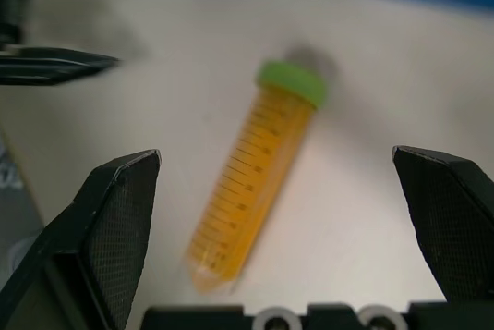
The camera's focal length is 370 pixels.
<question>What is the longest measurement of the yellow test tube? Report lengths in cm. Reply in plain English.</question>
<answer>Roughly 12.0 cm.</answer>
<question>Tell me the width of the yellow test tube in the real world. Report lengths in cm. Reply in plain English.</question>
<answer>Roughly 2.9 cm.</answer>
<question>What's the camera's distance to the yellow test tube? Report lengths in cm. Reply in plain English.</question>
<answer>The depth is 17.2 cm.</answer>
